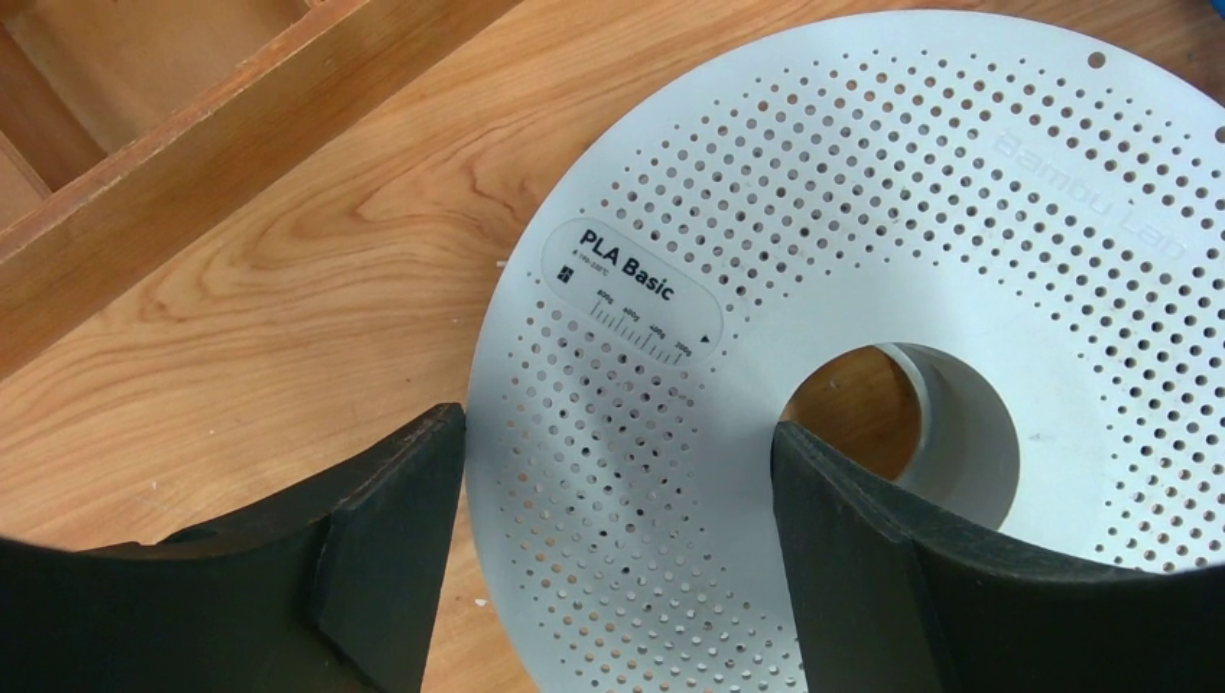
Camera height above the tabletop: 21.6 centimeters.
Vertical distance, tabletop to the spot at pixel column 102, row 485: 0.0 centimeters.
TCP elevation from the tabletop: 6.7 centimeters.
